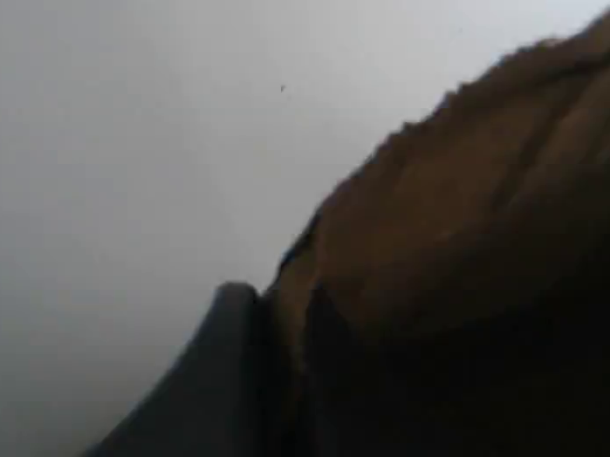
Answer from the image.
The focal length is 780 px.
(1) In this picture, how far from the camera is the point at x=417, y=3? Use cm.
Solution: 36.0
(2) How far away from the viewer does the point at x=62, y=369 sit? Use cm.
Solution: 32.4
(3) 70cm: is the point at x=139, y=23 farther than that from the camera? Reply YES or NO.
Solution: NO
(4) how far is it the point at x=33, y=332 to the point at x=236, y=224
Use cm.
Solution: 9.4
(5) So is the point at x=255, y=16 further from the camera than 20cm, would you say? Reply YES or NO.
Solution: YES
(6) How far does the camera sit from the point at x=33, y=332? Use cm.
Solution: 31.9
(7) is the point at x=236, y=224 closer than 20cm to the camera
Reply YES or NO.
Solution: NO
